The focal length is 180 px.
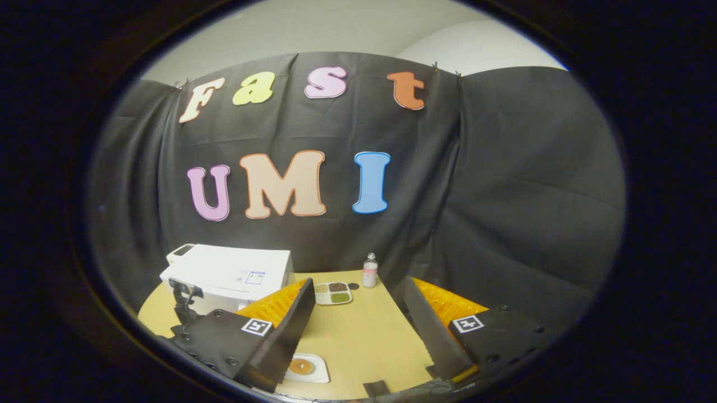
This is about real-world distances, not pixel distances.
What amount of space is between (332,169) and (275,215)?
1.078 feet

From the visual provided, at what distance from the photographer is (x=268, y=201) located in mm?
682

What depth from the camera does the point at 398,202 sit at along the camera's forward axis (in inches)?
30.94

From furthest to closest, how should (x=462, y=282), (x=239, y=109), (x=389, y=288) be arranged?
(x=389, y=288)
(x=462, y=282)
(x=239, y=109)

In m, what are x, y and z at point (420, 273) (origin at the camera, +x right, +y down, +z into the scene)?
(0.351, 0.433, 0.905)

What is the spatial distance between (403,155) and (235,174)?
2.432ft

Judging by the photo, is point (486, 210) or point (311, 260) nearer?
point (486, 210)

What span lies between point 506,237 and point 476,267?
0.212 m

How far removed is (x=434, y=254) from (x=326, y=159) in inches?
30.13

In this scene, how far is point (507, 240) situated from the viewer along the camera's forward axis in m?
0.487

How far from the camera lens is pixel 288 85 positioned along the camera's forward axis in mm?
567

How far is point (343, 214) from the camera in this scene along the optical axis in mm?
761

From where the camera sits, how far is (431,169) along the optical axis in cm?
75.7

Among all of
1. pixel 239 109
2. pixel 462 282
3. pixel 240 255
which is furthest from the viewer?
pixel 462 282

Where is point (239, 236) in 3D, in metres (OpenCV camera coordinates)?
(-0.558, 0.160, 0.687)

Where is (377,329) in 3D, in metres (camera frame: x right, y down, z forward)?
(0.065, 0.476, 0.467)

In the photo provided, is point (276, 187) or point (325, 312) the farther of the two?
point (276, 187)

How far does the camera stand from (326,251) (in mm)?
795

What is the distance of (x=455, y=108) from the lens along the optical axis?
0.687 m

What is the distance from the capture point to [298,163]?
0.660 m

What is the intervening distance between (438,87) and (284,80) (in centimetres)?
76.2

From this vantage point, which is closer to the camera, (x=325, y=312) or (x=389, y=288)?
(x=325, y=312)

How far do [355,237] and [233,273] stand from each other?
0.552m
